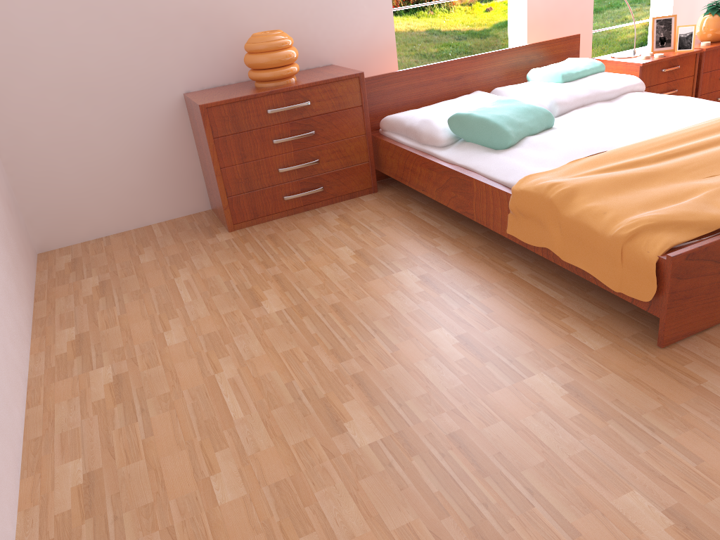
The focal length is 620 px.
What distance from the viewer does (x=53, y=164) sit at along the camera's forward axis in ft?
9.82

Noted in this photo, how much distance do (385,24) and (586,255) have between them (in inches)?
79.8

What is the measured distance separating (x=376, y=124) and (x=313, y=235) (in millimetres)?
822

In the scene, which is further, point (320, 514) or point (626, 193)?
point (626, 193)

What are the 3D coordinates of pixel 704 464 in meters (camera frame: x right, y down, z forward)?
(0.78, 0.44, 1.40)

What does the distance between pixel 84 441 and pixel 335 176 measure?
1836 millimetres

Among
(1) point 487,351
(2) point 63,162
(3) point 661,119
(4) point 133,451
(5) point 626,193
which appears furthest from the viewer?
(2) point 63,162

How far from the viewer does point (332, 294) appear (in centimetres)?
235

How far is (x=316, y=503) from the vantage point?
1443mm

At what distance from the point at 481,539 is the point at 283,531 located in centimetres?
43

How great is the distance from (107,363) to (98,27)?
165cm

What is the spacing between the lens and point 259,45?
289 cm

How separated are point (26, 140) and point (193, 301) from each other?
4.11 feet

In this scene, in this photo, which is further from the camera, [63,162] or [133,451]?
[63,162]

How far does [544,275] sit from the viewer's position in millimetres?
2275

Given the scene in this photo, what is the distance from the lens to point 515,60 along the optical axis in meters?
3.54

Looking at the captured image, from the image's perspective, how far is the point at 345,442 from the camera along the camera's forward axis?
63.5 inches

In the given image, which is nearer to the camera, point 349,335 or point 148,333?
point 349,335

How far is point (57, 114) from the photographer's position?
2.92 m

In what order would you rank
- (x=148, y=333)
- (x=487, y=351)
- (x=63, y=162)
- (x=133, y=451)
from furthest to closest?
(x=63, y=162) → (x=148, y=333) → (x=487, y=351) → (x=133, y=451)

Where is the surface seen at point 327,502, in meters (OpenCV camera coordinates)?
(-0.08, 0.54, 1.44)

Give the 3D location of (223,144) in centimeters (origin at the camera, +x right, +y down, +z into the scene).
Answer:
(-63, -58, 289)

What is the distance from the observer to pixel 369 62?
3456mm
